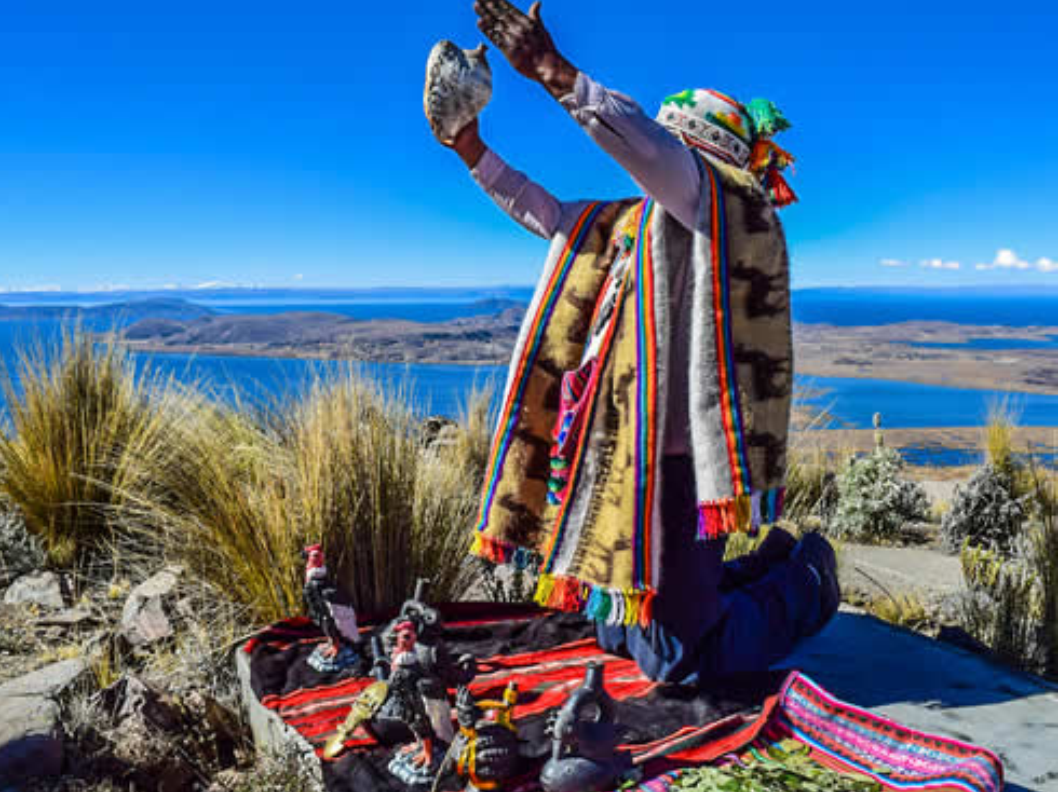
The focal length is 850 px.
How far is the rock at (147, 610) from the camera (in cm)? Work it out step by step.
Edge pixels: (151, 575), (151, 644)
True span ~ 30.8 cm
Span in the image = 644 - 575 = 69 px
Distance = focal length * true span / span in the image = 850 * 30.8 / 69 = 379.4 cm
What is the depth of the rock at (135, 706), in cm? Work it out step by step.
Edge pixels: (98, 700), (180, 713)
True span ~ 27.6 cm
Span in the image = sqrt((180 - 98)**2 + (713 - 700)**2) = 83 px
Distance = focal length * true span / span in the image = 850 * 27.6 / 83 = 282.7 cm
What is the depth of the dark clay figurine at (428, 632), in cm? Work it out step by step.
Edge pixels: (415, 583), (472, 679)
True span ~ 30.3 cm
Span in the image = sqrt((472 - 415)**2 + (679 - 583)**2) = 112 px
Distance = focal length * true span / span in the image = 850 * 30.3 / 112 = 230.0 cm
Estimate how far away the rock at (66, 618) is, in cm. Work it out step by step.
Edge pixels: (34, 625), (95, 615)
True span ~ 29.3 cm
Span in the image = sqrt((95 - 34)**2 + (625 - 615)**2) = 62 px
Distance = focal length * true span / span in the image = 850 * 29.3 / 62 = 401.7 cm
